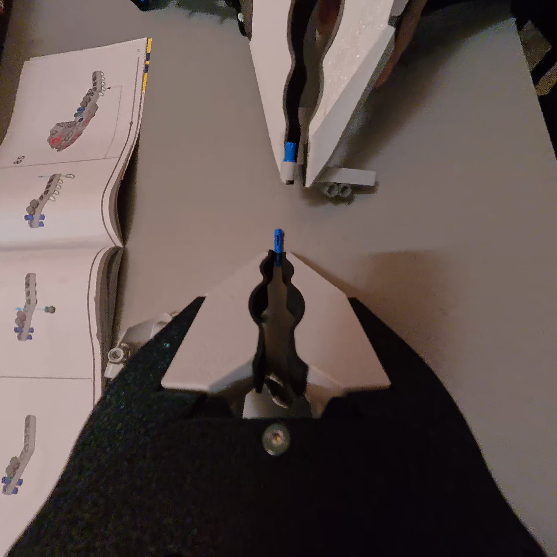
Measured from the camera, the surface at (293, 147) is 109 millimeters away.
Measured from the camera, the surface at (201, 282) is 159 millimeters away.
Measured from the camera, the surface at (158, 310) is 159 millimeters away.
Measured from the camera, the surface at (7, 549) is 140 millimeters away.
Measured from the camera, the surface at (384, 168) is 157 millimeters away.
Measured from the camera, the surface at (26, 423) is 153 millimeters away.
